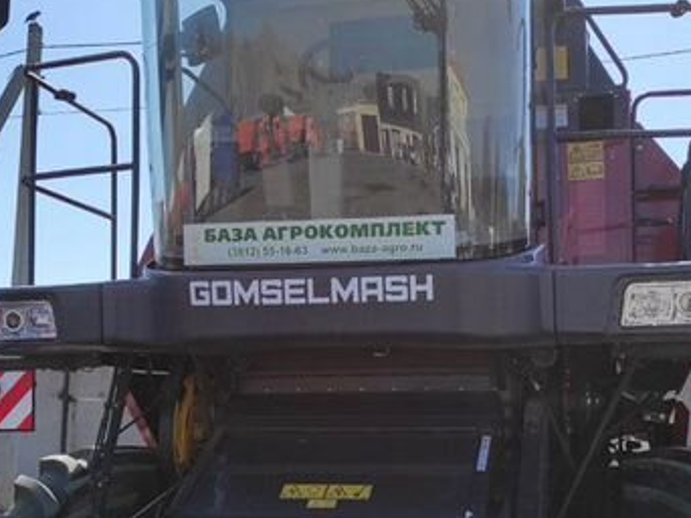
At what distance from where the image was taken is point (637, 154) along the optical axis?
600cm

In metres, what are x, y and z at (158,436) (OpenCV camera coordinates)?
(-0.72, 0.68, 4.24)

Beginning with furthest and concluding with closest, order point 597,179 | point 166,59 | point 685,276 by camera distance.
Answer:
point 597,179 → point 166,59 → point 685,276

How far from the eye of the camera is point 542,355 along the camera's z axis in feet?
12.0

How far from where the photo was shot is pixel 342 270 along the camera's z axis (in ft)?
11.4

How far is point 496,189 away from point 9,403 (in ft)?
8.20

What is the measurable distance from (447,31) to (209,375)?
1.52 metres

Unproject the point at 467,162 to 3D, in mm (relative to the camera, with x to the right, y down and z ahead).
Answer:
(396, -308, 3617)

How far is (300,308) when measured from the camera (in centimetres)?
345

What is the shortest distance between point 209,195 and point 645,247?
2.78m

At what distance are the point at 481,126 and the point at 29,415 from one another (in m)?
2.56

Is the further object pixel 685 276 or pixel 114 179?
pixel 114 179

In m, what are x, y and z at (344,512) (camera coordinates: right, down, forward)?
(0.00, 0.82, 3.53)

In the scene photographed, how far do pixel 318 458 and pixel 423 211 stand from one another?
94 cm

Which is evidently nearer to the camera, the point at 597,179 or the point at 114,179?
the point at 114,179

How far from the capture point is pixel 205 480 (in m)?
3.79

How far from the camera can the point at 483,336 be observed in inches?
130

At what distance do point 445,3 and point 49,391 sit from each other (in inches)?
473

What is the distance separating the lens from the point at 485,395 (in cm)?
386

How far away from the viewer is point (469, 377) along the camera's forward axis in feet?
12.7

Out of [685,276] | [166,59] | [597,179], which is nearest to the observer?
[685,276]

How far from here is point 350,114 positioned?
370cm
